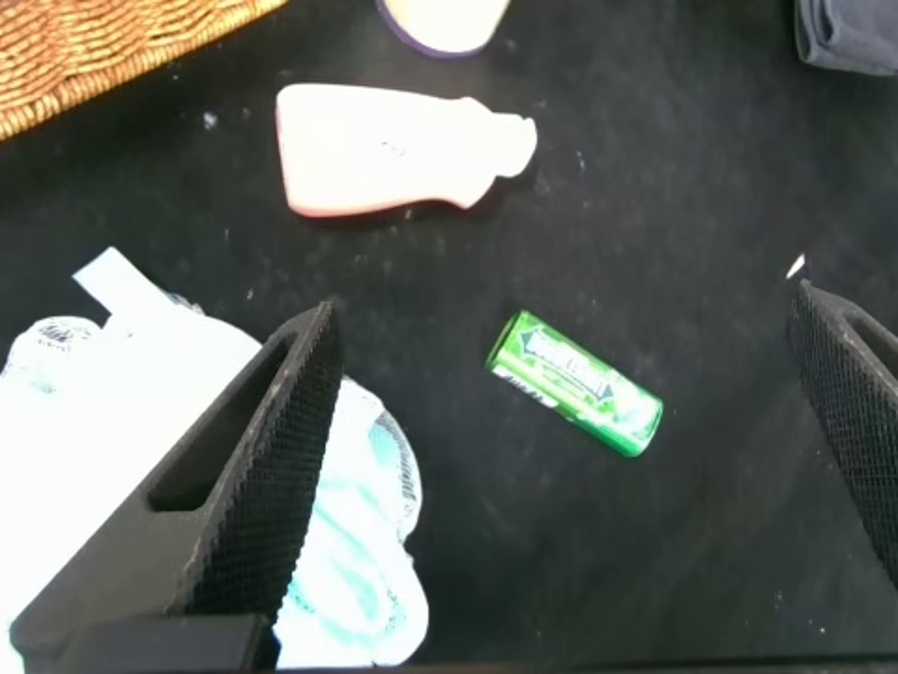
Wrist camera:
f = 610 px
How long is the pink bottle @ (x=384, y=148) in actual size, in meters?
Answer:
About 0.113 m
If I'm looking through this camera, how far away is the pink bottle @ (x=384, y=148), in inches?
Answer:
About 9.8 in
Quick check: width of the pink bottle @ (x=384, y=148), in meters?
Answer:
About 0.047 m
